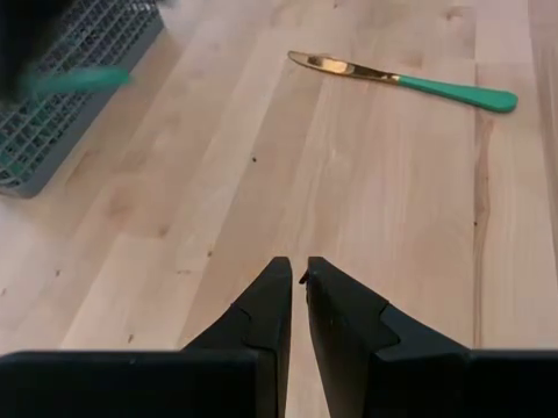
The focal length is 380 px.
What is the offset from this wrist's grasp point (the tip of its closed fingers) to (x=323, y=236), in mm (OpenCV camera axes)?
(29, 1, 181)

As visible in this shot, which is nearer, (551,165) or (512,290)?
(512,290)

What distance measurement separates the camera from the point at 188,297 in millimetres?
282

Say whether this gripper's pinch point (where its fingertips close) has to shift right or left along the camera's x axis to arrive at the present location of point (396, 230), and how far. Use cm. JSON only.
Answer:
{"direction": "right", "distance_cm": 8.2}

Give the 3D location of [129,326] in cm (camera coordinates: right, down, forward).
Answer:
(-11.3, 8.9, 27.8)

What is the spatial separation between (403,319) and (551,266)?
0.236 metres

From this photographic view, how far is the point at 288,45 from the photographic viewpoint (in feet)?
1.412

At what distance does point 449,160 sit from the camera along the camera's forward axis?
307mm

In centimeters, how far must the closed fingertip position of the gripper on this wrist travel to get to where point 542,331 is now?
20.1

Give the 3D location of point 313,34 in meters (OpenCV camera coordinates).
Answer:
(0.039, -0.201, 0.434)

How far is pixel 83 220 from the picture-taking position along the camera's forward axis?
0.346 meters

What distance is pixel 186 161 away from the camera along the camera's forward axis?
0.362 metres

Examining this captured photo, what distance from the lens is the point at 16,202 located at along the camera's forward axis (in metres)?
0.378

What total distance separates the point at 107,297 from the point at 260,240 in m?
0.132

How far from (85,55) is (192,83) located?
120 millimetres

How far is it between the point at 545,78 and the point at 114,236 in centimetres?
40.2

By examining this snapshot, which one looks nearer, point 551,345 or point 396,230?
point 551,345

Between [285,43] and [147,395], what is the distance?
451mm

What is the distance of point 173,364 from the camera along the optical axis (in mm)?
34

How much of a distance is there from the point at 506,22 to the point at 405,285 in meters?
0.303

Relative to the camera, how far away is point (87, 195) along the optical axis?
1.189 ft

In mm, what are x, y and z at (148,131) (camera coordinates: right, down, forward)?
(-140, -83, 397)

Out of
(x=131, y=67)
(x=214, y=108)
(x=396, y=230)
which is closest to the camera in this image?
(x=396, y=230)

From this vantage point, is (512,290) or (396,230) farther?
(396,230)

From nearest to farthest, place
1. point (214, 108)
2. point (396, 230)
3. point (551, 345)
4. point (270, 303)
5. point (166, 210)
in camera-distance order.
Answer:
1. point (270, 303)
2. point (551, 345)
3. point (396, 230)
4. point (166, 210)
5. point (214, 108)

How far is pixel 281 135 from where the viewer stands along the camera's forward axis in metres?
0.357

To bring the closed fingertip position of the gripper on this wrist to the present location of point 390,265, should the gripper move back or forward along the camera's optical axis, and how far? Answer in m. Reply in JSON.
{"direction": "forward", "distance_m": 0.158}
